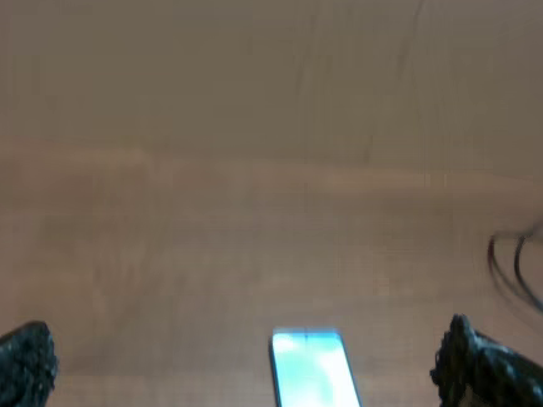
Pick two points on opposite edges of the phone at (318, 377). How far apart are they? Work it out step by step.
True size: about 7.5 cm
Edges: (274, 377), (352, 377)
Size in pixels = 352 - 274 = 78 px
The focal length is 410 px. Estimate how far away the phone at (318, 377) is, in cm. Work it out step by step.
Depth = focal length * true size / size in pixels = 410 * 7.5 / 78 = 39.4 cm
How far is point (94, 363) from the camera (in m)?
0.37
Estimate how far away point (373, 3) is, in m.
0.55
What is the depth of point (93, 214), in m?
0.52
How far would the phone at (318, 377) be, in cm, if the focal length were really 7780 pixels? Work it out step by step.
Depth = focal length * true size / size in pixels = 7780 * 7.5 / 78 = 748.1 cm
